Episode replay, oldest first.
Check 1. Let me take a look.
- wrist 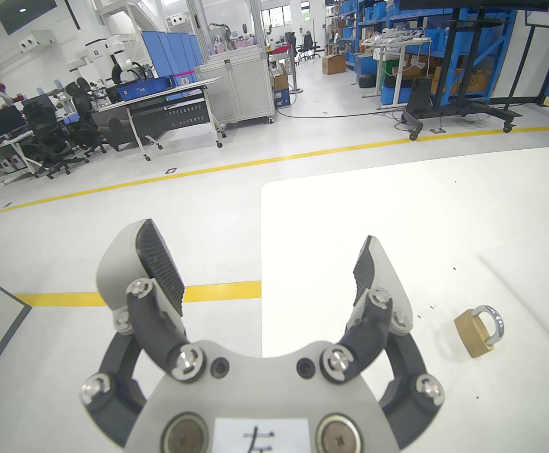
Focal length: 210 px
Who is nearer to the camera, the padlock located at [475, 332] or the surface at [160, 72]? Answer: The padlock located at [475, 332]
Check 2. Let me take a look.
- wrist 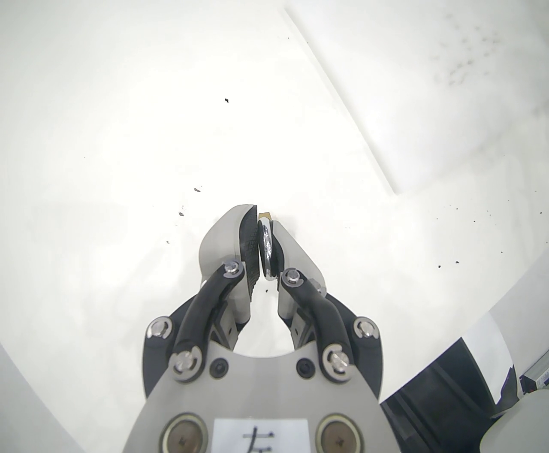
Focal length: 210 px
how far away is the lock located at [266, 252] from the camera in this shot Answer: 0.12m
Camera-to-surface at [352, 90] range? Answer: 0.18m
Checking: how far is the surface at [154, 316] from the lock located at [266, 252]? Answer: 0.12m
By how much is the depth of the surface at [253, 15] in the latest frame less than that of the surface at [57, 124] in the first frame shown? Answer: 3.01m
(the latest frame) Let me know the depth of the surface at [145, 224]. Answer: 0.17m
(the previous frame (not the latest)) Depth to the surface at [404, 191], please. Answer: 0.41m
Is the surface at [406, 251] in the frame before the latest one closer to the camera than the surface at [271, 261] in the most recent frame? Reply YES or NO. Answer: NO
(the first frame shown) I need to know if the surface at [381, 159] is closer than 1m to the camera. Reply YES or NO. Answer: NO
